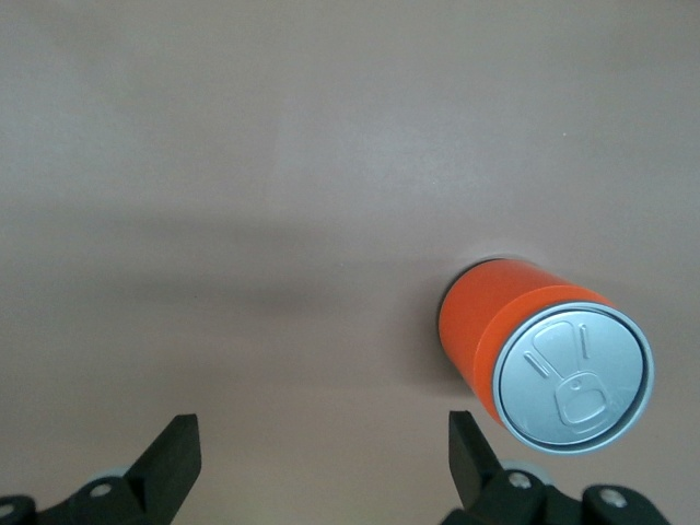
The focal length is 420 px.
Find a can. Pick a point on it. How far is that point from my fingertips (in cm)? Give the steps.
Where the fingertips would meet: pixel (324, 418), depth ≈ 16.4 cm
Can: pixel (555, 361), depth ≈ 41.4 cm
Ahead = object depth - fingertip depth = 41.4 - 16.4 = 25.0 cm
Right of the fingertips ≈ 21.0 cm
Down from the fingertips ≈ 3.6 cm
Total distance = sqrt(ahead^2 + right^2 + down^2) = sqrt(25.0^2 + 21.0^2 + 3.6^2) = 32.8 cm
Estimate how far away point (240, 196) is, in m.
0.574
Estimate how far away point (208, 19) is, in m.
0.532
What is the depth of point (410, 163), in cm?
57.1
